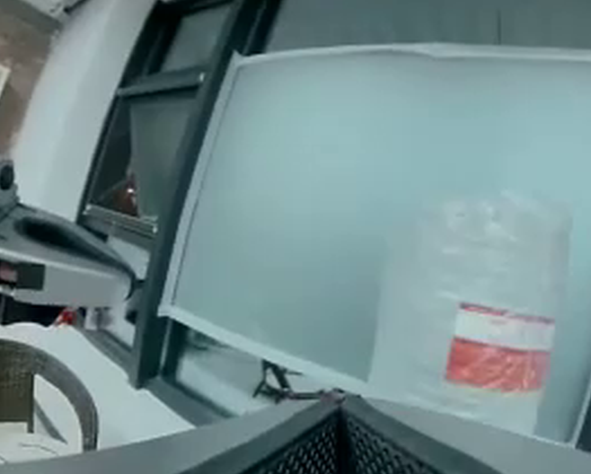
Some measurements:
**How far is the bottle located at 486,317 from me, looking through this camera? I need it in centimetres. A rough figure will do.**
36cm

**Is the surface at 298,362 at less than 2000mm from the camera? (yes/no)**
Yes

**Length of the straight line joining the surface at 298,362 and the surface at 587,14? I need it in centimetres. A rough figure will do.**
165cm

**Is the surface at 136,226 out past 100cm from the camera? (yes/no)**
Yes

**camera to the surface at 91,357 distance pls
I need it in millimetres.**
1649mm

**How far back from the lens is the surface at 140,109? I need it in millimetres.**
1944mm

